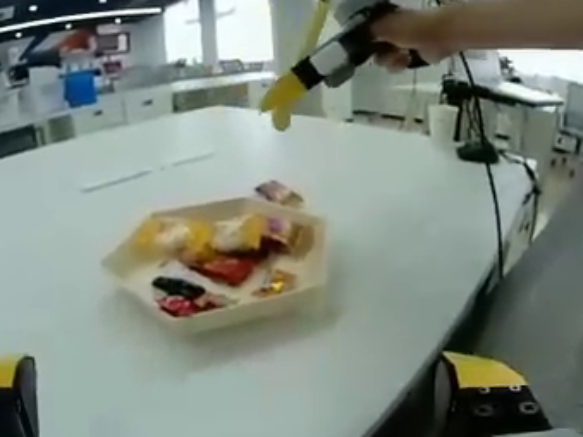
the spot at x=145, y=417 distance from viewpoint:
189 mm
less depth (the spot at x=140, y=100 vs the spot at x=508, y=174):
The spot at x=508, y=174
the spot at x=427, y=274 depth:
335 mm
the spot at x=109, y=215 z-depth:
465 mm
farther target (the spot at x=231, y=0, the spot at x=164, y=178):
The spot at x=231, y=0
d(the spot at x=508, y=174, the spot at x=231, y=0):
5421 mm
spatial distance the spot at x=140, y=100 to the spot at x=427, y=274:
2545 mm
